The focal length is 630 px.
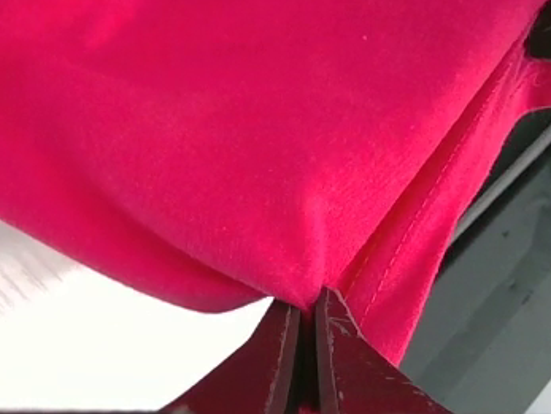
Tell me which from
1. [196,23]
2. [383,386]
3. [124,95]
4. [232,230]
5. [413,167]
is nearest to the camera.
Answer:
[383,386]

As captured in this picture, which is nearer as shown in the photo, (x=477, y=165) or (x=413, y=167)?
(x=413, y=167)

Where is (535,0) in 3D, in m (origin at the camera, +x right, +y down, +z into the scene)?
(0.074, -0.059, 0.176)

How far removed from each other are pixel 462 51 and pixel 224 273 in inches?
3.48

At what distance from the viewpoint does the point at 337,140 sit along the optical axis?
154 mm

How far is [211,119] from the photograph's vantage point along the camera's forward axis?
0.169 metres

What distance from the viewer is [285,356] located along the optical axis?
0.321ft

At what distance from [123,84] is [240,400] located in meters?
0.129

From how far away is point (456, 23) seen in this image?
0.169 meters

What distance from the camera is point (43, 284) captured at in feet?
0.727

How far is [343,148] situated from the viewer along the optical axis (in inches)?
6.01

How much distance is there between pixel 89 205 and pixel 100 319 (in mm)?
72

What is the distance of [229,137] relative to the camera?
6.35 inches

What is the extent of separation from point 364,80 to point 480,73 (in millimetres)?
34

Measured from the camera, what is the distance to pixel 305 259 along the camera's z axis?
136mm

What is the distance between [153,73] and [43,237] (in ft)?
0.191

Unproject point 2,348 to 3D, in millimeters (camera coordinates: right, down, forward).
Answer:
(-94, 49, 216)

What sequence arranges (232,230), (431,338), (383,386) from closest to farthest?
1. (383,386)
2. (232,230)
3. (431,338)

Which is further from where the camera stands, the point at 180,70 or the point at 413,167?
the point at 180,70

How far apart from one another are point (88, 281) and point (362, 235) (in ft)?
0.396

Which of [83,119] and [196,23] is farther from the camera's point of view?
[196,23]

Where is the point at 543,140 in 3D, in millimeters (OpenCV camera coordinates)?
(164, -41, 376)

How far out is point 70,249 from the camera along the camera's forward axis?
18.5 centimetres
